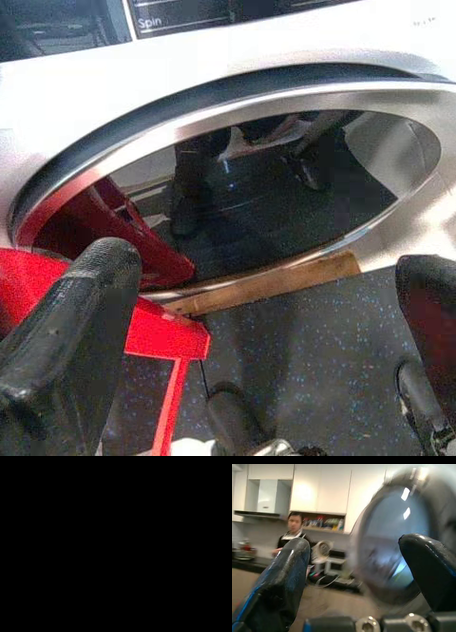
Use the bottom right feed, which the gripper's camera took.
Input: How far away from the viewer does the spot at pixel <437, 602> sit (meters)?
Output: 0.071 m, roughly.
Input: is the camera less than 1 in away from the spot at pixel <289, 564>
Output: no
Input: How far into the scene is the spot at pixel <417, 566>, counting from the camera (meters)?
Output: Estimated at 0.085 m.
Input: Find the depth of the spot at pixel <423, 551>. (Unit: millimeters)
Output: It's roughly 79 mm from the lens.
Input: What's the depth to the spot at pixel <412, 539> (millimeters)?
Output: It's about 87 mm away.
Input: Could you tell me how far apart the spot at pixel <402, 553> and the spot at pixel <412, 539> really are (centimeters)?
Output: Around 1.8 cm, point to point.
